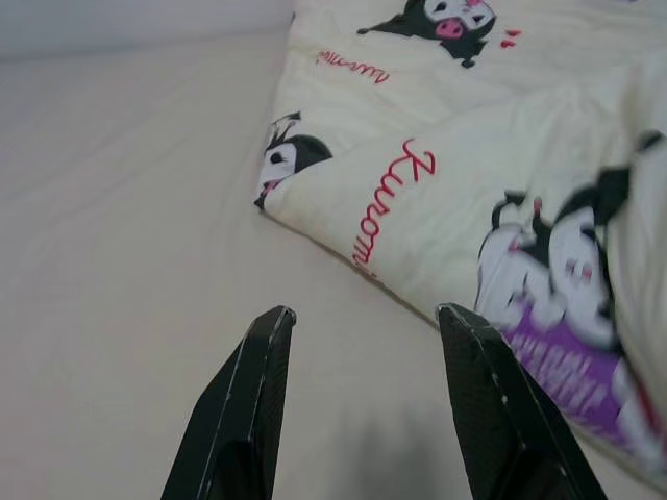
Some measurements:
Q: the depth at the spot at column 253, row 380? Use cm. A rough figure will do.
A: 8 cm
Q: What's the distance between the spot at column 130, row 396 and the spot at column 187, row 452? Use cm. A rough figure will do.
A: 41 cm
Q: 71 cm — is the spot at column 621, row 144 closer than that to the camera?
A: yes
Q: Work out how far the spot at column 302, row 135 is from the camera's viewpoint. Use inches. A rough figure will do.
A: 21 in
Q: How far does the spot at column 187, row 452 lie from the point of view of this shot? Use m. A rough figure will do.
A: 0.06 m
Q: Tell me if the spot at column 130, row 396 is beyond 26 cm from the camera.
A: yes
